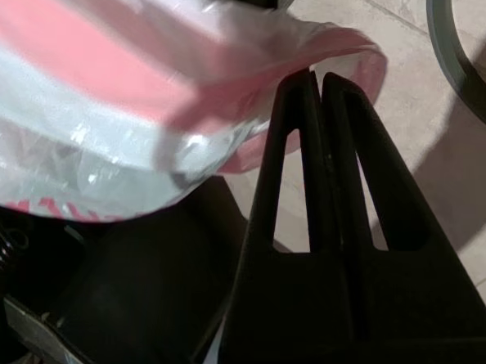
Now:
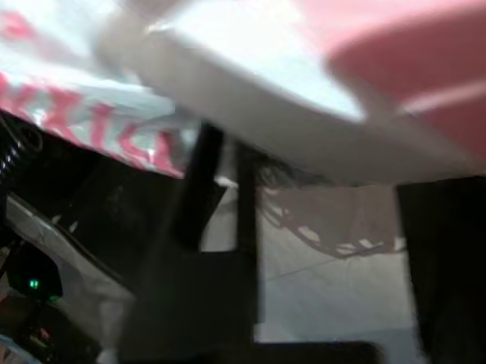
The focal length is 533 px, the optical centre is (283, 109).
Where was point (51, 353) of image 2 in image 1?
out of view
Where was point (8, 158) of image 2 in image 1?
[0, 257]
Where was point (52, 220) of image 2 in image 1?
[42, 317]
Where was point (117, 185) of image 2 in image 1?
[102, 285]
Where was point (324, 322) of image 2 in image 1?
out of view
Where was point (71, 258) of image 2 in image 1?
[63, 357]
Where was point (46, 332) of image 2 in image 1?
out of view
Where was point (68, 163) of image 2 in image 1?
[58, 266]
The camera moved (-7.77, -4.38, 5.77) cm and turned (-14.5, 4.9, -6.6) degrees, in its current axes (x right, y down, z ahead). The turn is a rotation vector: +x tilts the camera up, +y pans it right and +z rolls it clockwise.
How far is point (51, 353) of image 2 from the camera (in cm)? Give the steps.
In image 1: out of view, so can't triangulate
Depth ≈ 60.7 cm
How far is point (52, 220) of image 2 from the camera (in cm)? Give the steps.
In image 1: (42, 317)
Lens distortion: small
Corrected for the turn = (42, 317) rotated by (14.5, -4.9, 6.6) degrees = (-14, 148)
Shift in y = 148 - 220 = -72 px
Pixels from centre = 148 - 109 = 39 px
Depth = (focal length × move down - pixels from centre × move ahead) / shift = (533 × (-4.38) - 39 × 5.77) / (-72) = (-2334.54 - 225.03) / (-72) = -2559.57 / (-72) = 35.5 cm
